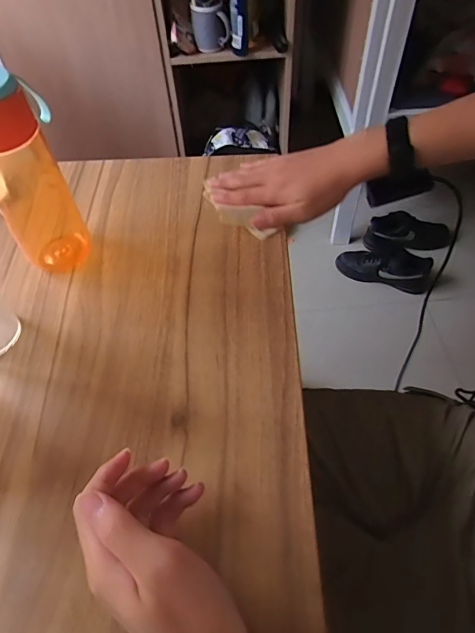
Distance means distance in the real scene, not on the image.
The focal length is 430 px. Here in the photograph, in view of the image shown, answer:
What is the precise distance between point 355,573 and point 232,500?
337 mm

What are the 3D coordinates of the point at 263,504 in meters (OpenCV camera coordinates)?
(0.020, 0.144, 0.332)

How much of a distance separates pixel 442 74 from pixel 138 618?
139.8 cm

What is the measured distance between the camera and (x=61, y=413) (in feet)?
1.24

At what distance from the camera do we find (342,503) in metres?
0.59

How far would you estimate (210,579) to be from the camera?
24.6cm

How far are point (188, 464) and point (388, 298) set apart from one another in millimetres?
1188

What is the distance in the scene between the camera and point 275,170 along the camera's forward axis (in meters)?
0.51

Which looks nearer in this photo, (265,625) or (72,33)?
(265,625)

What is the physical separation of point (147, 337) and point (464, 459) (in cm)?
38.3

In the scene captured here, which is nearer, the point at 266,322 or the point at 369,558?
the point at 266,322

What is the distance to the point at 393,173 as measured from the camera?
46.4cm

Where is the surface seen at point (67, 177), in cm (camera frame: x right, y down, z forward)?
(-23.0, -18.9, 58.7)

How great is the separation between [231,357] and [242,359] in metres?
0.01

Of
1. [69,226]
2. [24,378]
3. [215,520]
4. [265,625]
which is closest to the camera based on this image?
[265,625]

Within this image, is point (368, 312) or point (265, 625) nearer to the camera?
point (265, 625)

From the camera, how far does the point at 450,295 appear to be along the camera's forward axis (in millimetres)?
1378

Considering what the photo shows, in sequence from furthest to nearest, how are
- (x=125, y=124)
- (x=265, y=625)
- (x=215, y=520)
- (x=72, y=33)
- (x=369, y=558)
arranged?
(x=125, y=124)
(x=72, y=33)
(x=369, y=558)
(x=215, y=520)
(x=265, y=625)

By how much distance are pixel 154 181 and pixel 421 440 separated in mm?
463

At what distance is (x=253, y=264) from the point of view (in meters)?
0.47

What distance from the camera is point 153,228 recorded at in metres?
0.51

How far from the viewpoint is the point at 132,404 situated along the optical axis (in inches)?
15.10

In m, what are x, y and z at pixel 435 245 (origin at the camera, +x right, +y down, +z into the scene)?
(0.681, -0.244, 1.486)
